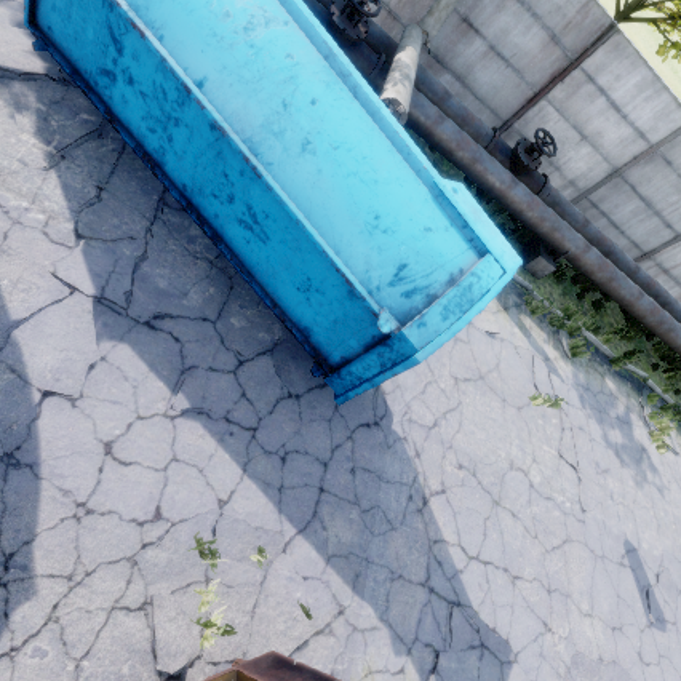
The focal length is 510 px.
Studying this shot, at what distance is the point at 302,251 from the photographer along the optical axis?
17.7 ft

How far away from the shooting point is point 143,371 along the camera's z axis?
5671 mm

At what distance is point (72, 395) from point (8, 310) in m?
1.01

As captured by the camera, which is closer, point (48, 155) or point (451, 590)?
point (48, 155)

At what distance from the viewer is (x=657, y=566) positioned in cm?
963

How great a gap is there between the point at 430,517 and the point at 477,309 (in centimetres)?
343

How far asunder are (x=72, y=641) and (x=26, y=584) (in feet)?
2.01

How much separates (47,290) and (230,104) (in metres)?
2.65

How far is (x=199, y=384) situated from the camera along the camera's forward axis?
232 inches

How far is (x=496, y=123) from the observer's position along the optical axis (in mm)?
12048

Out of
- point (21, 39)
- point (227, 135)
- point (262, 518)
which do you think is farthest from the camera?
point (21, 39)

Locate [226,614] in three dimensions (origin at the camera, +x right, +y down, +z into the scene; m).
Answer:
(-1.10, 2.69, 5.11)

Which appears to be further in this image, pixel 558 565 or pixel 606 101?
pixel 606 101

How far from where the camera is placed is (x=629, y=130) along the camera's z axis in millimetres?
11391

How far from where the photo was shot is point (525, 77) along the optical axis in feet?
36.3

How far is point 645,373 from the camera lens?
12.6 m

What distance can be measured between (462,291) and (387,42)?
6.63m

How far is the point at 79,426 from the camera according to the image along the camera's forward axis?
511cm

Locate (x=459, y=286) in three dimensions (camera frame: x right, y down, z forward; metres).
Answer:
(1.20, -0.53, 5.01)

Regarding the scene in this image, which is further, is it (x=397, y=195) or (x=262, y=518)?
(x=262, y=518)

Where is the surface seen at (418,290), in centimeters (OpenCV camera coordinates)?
(80, -50, 509)

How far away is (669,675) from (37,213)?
11785 mm

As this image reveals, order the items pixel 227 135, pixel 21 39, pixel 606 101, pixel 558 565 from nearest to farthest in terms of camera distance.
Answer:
pixel 227 135 → pixel 21 39 → pixel 558 565 → pixel 606 101
